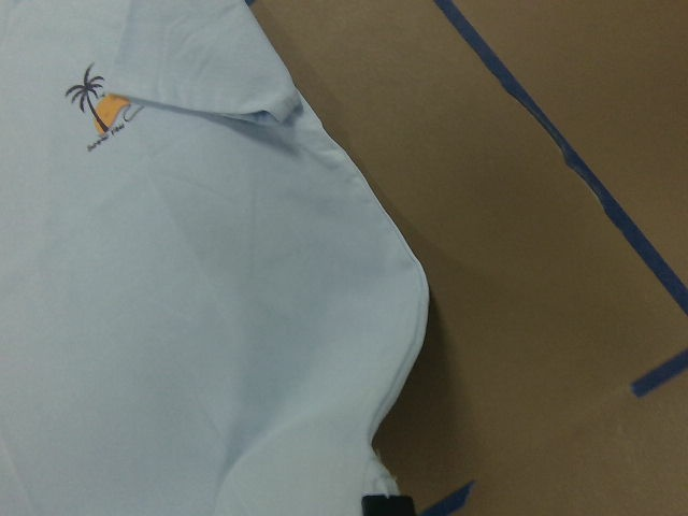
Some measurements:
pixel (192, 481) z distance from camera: 14.6 inches.
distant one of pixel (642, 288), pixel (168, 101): Pixel (168, 101).
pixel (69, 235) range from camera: 16.7 inches.
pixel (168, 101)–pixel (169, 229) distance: 4.3 inches.
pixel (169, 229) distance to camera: 15.9 inches.
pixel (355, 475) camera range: 7.7 inches.
